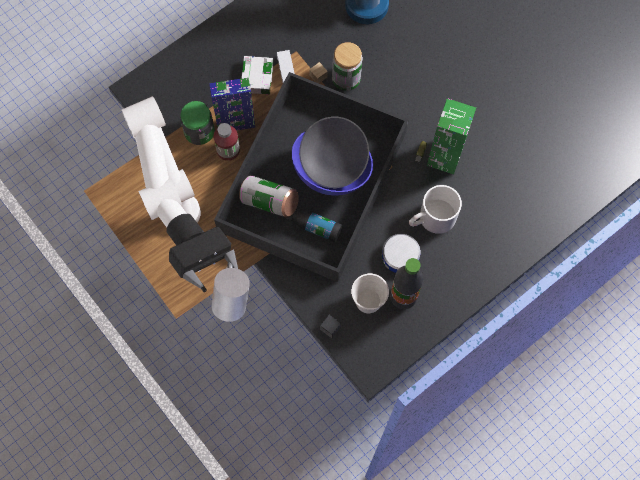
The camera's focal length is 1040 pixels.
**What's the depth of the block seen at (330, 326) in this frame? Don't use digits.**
two hundred twenty-seven centimetres

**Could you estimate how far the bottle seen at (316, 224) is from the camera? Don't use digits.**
two hundred thirty-three centimetres

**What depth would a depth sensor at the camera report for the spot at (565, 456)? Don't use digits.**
three hundred fourteen centimetres

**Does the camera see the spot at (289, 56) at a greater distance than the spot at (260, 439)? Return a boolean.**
false

